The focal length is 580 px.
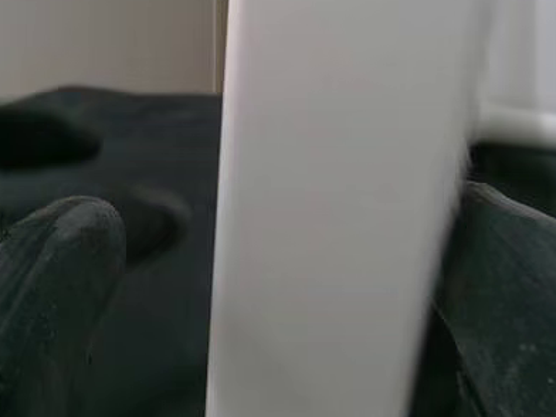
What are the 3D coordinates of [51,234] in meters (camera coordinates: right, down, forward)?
(-0.031, 0.004, 0.076)

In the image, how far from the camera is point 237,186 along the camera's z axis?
3.59 inches

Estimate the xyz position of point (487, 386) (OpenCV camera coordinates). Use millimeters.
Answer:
(27, 23, 82)

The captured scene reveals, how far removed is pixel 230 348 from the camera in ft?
0.35

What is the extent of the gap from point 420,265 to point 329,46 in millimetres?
35

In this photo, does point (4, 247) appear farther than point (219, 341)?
No

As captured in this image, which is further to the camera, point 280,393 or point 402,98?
point 280,393

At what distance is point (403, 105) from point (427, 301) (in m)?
0.03

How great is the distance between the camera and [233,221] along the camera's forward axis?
0.313 ft

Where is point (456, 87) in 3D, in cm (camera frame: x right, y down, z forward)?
(2.4, -1.6, 7.8)

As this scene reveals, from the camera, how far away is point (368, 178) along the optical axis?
0.08m

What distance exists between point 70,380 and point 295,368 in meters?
0.04

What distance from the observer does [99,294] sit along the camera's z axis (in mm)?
88

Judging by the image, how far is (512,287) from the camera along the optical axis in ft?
0.25

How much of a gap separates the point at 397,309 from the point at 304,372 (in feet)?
0.07

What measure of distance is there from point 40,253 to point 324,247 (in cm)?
4.1

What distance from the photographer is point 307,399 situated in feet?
0.34

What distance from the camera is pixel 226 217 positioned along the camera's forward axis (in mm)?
96

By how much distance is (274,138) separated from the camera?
86mm

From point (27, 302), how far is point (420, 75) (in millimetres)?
57
